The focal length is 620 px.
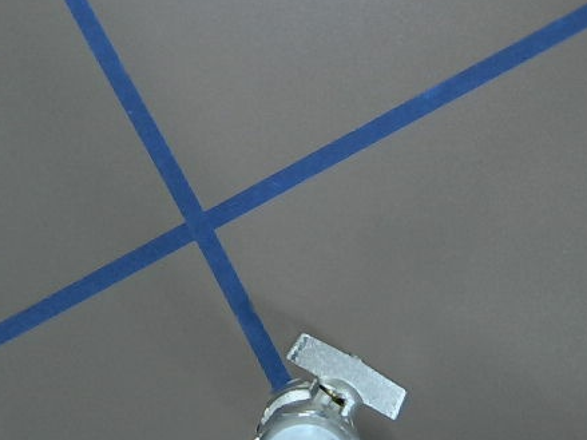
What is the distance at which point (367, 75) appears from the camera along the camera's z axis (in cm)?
29.3

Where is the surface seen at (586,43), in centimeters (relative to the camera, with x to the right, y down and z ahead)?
(13.4, -8.1, 28.9)

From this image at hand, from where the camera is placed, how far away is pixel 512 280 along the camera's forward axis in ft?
0.946

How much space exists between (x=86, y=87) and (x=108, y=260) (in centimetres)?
8.6

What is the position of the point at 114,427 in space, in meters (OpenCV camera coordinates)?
(-0.087, 0.100, 0.295)

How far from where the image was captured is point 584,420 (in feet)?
0.937

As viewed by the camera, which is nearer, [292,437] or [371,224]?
[292,437]

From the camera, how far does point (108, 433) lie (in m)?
0.295

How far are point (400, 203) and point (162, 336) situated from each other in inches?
5.11

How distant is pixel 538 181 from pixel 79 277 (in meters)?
0.222

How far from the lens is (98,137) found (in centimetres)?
29.8

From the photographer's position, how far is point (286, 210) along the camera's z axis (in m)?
0.293

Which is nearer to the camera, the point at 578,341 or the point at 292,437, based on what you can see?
the point at 292,437

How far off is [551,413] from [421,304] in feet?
0.248

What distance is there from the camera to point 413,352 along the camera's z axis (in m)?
0.290

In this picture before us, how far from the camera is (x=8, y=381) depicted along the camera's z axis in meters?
0.298

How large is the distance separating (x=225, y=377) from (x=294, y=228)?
0.079m

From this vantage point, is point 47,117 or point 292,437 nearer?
point 292,437

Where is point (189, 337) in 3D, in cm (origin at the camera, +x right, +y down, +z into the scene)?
(-5.0, 5.6, 29.4)

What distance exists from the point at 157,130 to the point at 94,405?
0.450 feet

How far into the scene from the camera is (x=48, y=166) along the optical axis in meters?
0.299
